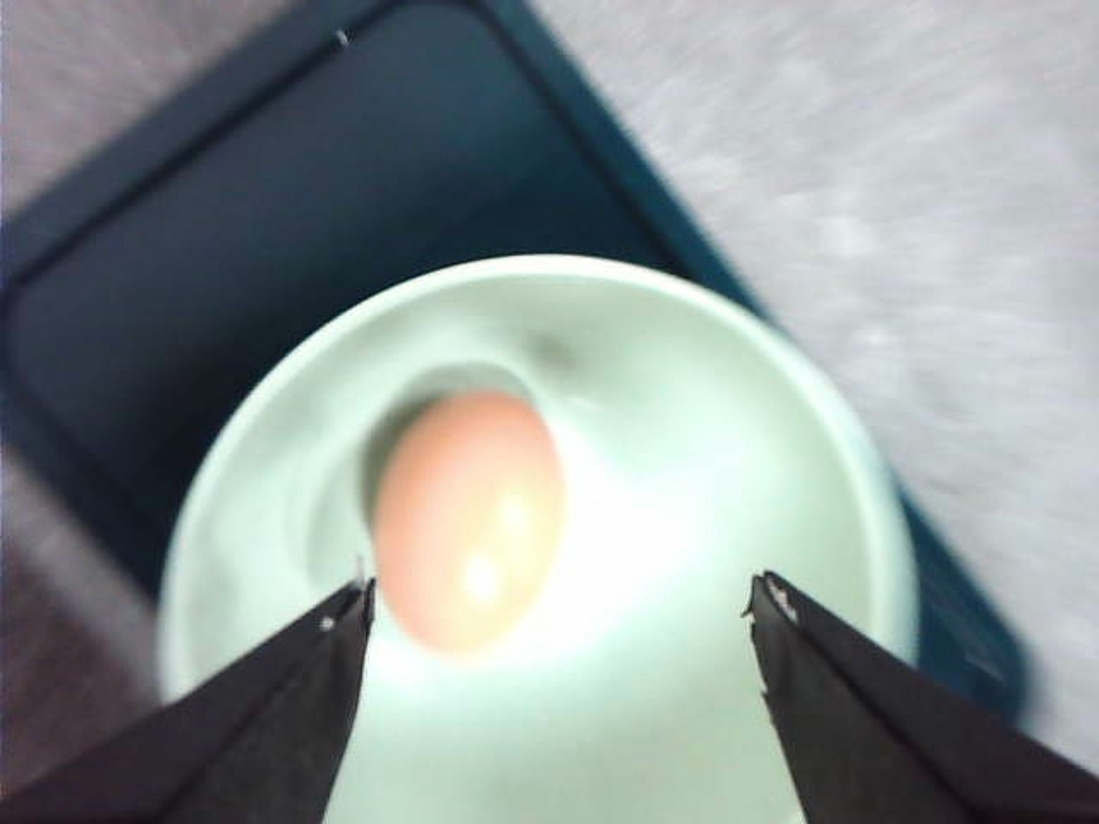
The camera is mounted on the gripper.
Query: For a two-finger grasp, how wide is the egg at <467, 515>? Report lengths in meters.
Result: 0.043
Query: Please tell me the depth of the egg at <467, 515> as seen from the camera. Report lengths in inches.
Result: 6.6
